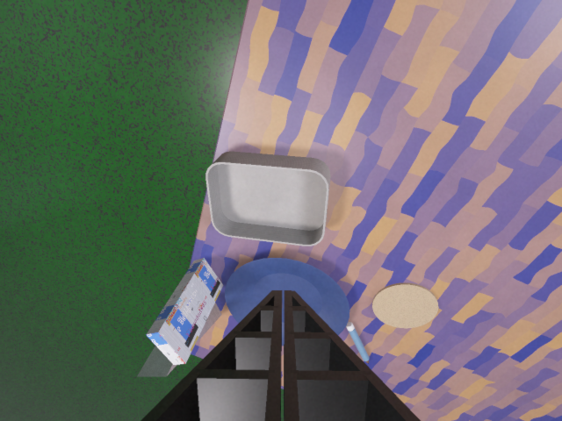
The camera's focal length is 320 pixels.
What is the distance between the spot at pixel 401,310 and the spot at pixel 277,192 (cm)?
28.0
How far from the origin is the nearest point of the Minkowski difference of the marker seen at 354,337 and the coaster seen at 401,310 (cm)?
4.4
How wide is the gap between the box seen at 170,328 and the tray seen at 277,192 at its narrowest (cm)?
9.8
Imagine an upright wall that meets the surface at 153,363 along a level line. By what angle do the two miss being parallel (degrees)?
0
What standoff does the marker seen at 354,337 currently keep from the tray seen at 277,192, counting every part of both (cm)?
19.7
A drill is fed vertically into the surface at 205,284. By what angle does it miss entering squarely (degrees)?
90
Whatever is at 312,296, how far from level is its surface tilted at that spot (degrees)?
0
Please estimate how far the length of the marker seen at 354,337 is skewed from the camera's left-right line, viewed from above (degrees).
65
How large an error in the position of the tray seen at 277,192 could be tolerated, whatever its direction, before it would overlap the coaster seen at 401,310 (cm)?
14.5
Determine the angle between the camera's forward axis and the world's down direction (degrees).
33
